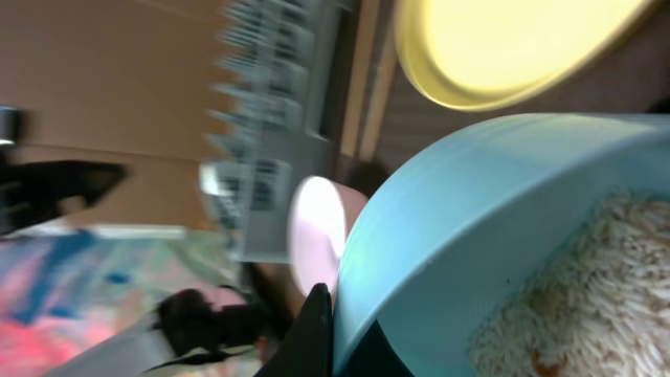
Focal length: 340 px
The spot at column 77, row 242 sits 90cm from the camera.
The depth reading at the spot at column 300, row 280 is 36cm.
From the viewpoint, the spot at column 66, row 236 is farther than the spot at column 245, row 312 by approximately 37cm.
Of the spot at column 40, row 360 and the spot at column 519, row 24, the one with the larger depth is the spot at column 40, row 360.
